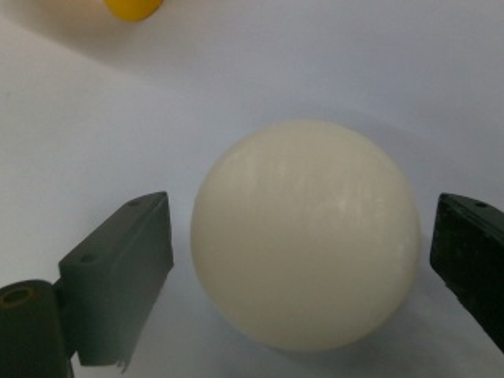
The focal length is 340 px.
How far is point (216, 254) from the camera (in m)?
0.10
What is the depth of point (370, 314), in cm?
9.0
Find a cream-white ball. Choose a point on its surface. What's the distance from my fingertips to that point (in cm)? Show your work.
Where the fingertips would meet: pixel (297, 208), depth ≈ 11.2 cm
Cream-white ball: pixel (306, 222), depth ≈ 9.1 cm
Ahead = object depth − fingertip depth = 9.1 − 11.2 = -2.1 cm
Right of the fingertips ≈ 0.1 cm
Down from the fingertips ≈ 0.3 cm
Straight-line distance = √(ahead² + right² + down²) = √((-2.1)² + 0.1² + 0.3²) = 2.1 cm
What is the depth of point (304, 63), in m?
0.14
